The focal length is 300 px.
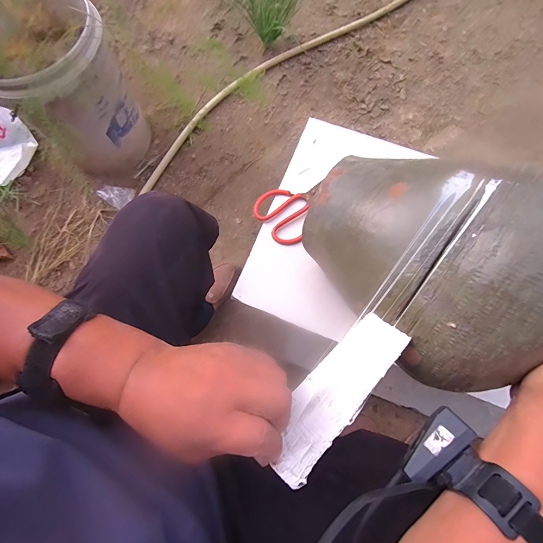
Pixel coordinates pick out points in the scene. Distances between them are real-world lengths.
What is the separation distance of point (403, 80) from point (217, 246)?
2.709 ft

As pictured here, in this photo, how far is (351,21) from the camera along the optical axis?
1.05 m

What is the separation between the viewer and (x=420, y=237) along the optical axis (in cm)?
26.8

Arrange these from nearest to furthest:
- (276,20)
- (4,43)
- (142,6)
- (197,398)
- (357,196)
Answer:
(197,398) → (357,196) → (4,43) → (276,20) → (142,6)

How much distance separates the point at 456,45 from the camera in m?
1.03

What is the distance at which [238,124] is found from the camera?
0.98m

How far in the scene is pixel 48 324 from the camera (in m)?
0.23

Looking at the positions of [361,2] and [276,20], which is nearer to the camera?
[276,20]

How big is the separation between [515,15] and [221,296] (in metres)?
1.40

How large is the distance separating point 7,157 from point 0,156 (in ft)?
0.11

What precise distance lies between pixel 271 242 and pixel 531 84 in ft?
3.72

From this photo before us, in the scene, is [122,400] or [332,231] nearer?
[122,400]

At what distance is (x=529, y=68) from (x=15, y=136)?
167.1 centimetres

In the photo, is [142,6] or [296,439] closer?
[296,439]

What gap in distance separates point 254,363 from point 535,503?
0.732 ft

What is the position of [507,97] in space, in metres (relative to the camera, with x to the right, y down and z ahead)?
(0.768, -0.565, 0.978)

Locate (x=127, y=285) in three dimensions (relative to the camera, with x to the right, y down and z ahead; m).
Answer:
(-0.180, 0.017, 0.376)

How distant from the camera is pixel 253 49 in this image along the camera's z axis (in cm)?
104.4

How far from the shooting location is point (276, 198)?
1.684 ft

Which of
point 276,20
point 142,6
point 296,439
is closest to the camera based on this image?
point 296,439

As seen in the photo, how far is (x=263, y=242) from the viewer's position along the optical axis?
0.49m

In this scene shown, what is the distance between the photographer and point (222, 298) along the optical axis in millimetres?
799

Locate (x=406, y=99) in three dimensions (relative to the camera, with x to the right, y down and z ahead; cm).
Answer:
(44.3, -56.4, 98.4)
